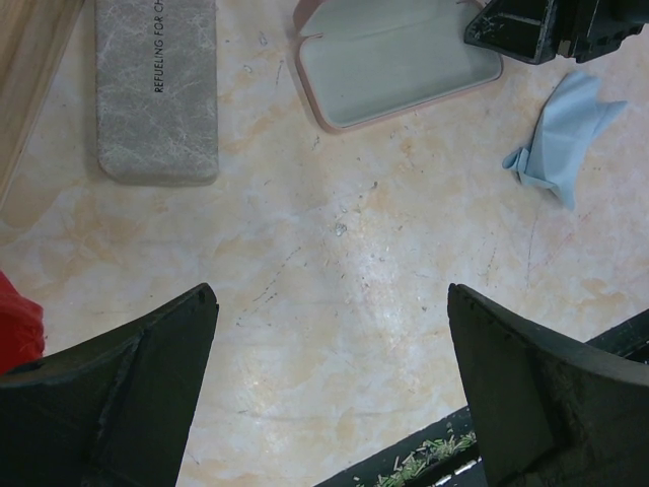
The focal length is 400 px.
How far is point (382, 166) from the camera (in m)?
0.300
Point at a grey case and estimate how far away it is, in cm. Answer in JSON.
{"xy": [156, 45], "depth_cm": 22.8}
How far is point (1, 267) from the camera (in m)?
0.231
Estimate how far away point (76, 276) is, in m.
0.242
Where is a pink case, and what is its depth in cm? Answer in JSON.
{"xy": [300, 15], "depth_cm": 25.3}
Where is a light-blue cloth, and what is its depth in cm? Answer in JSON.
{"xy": [573, 119], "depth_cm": 34.4}
